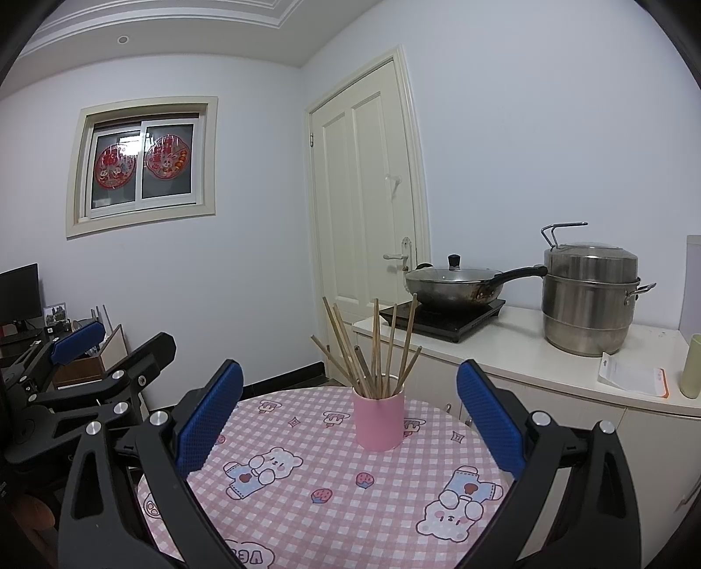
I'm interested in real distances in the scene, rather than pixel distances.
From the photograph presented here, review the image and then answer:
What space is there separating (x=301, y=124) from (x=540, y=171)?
1675 mm

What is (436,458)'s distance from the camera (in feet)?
1.10

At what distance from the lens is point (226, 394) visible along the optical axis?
8.9 centimetres

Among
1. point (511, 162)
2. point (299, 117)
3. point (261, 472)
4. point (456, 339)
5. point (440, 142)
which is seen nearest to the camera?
point (261, 472)

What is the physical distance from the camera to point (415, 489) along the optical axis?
0.922 feet

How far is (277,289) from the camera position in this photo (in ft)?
5.84

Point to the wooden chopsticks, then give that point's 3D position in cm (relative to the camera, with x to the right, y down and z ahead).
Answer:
(375, 349), at (4.3, 10.7, 44.1)

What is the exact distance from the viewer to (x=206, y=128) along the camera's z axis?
4.461 ft

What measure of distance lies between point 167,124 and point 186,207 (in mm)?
660

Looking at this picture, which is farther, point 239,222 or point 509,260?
point 239,222

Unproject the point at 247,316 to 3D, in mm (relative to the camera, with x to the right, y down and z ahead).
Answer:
(-661, 204, 1669)

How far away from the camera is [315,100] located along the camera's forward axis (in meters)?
1.61

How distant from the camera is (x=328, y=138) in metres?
1.57

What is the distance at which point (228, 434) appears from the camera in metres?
0.41

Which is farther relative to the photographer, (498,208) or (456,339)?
(498,208)

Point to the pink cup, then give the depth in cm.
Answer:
[378, 422], 36.3 cm

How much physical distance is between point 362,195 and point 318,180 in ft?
1.57

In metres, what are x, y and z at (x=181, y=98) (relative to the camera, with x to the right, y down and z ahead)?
(-1.096, -1.219, 1.193)

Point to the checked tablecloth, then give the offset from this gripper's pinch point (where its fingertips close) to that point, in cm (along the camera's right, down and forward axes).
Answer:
(306,516), offset (-5.6, 25.8, 11.8)

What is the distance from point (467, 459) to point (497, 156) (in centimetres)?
95.1
